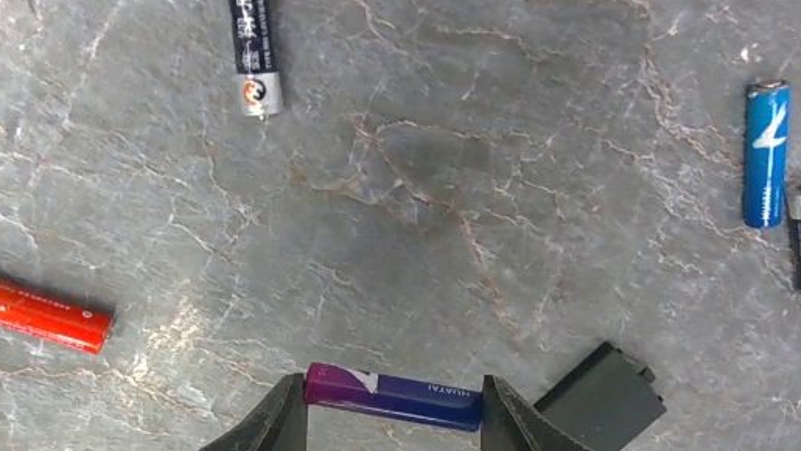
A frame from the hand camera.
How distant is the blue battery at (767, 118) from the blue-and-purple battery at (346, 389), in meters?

It's about 0.140 m.

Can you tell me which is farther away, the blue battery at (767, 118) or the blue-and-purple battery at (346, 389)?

The blue battery, I'd say.

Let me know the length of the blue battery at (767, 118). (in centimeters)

4.2 cm, roughly.

